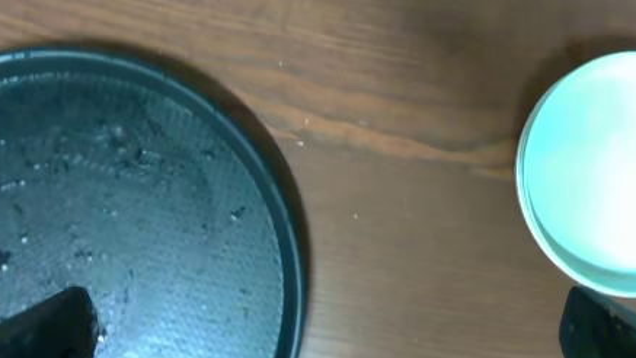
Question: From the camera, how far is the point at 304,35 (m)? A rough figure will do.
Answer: 0.37 m

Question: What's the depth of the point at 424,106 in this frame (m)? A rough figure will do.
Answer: 0.38 m

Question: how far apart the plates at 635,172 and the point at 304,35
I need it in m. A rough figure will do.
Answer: 0.29 m

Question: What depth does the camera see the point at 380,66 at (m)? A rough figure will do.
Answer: 0.38 m

